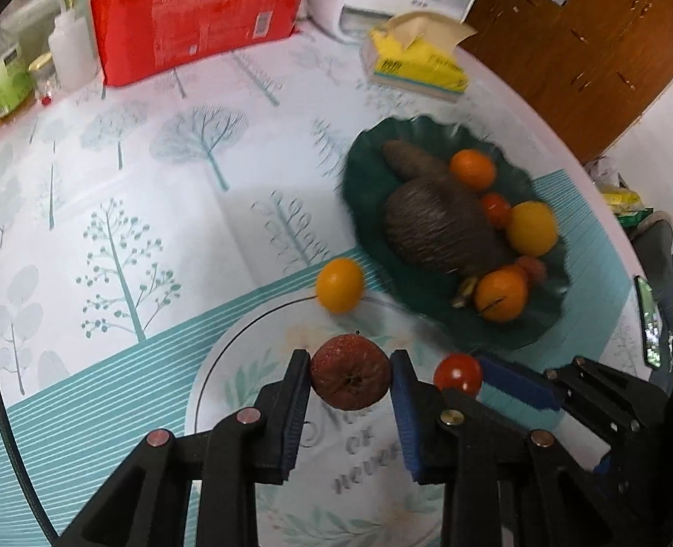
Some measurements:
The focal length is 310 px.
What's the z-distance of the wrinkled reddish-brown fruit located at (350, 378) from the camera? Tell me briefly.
10.6 cm, roughly.
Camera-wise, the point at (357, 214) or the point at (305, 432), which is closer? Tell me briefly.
The point at (305, 432), I think.
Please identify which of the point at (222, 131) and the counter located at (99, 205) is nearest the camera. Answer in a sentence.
That would be the counter located at (99, 205).
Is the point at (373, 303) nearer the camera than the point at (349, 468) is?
no
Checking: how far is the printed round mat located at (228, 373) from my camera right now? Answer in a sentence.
I'd say 17.2 cm.
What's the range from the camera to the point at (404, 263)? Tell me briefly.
Depth: 20.9 cm.
